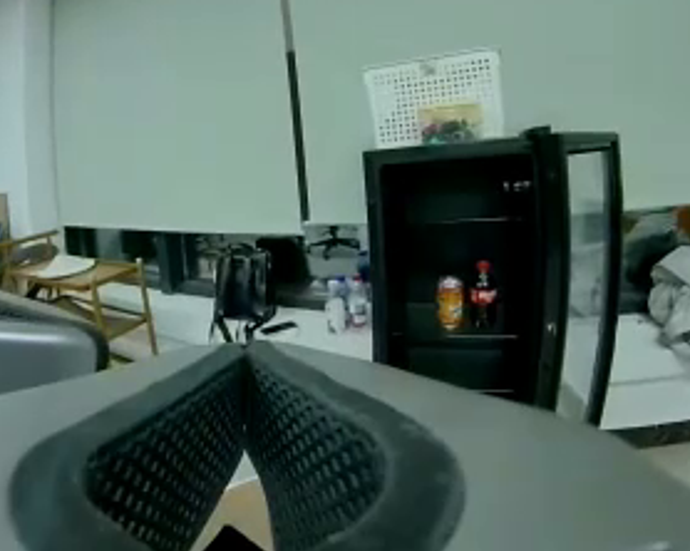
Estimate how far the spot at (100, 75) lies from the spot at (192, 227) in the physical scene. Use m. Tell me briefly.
Estimated: 1.07 meters.
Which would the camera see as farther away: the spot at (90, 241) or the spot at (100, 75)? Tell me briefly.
The spot at (90, 241) is further.
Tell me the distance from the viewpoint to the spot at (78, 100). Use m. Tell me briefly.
Close to 1.68 meters.
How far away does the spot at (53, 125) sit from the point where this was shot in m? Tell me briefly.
Close to 1.79 meters.
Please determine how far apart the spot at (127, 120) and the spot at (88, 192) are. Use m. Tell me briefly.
Roughly 0.56 meters.
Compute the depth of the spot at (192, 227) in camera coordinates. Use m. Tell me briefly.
About 1.69 meters from the camera.
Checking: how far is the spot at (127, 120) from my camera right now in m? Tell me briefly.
1.62 meters or so.
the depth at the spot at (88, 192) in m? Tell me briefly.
Depth: 1.84 meters.
